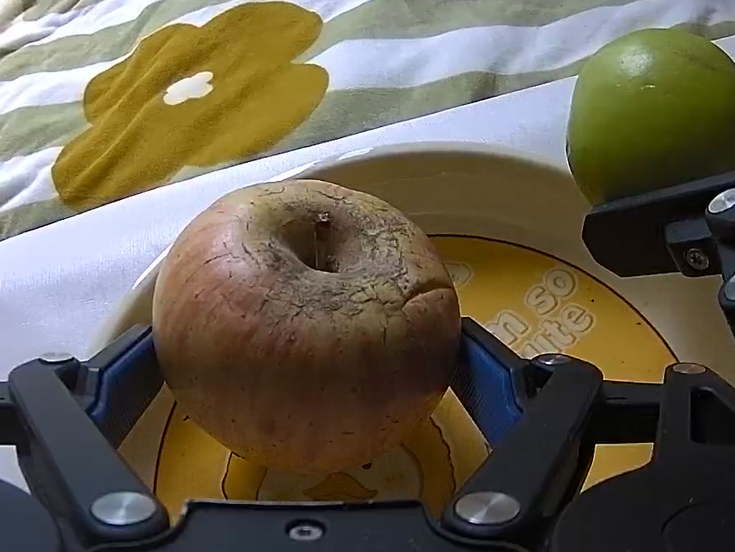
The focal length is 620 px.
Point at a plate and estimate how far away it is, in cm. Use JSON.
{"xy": [502, 212], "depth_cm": 19.3}
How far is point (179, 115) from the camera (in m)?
0.547
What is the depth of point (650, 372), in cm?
16.1
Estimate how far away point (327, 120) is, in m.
0.505
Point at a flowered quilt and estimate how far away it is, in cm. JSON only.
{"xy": [139, 30], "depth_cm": 67.1}
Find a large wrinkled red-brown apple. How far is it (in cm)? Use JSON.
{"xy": [305, 313], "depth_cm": 11.7}
